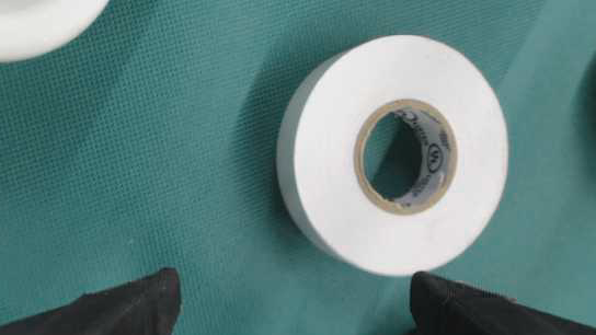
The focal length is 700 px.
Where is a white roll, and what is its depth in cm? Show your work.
Pixel: (410, 77)
Endpoints: (287, 205), (501, 110)
Size in pixels = sqrt((501 - 287)^2 + (205 - 110)^2) = 234 px
True size: about 7.8 cm
Depth = focal length * true size / size in pixels = 700 * 7.8 / 234 = 23.3 cm
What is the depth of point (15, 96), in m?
0.198
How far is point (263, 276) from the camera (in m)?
0.229
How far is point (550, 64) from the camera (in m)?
0.254
